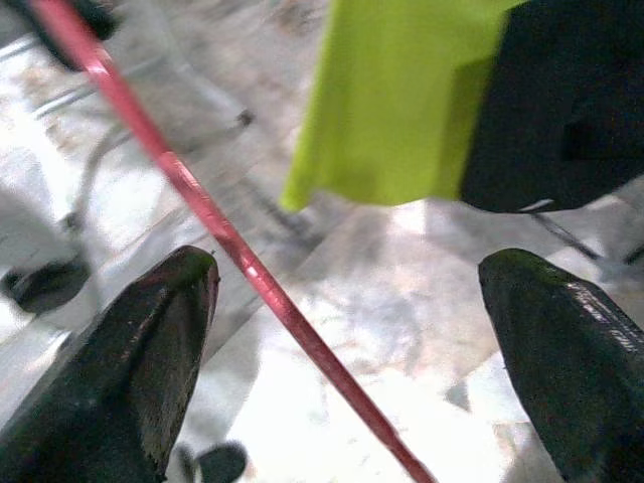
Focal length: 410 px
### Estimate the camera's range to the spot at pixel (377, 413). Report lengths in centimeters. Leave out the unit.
14.8

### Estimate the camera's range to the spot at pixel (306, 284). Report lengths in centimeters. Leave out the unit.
83.9

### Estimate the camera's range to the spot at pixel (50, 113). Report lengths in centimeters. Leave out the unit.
98.3

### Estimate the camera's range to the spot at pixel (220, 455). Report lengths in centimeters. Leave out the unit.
67.8

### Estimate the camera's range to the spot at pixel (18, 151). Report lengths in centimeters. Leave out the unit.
92.9

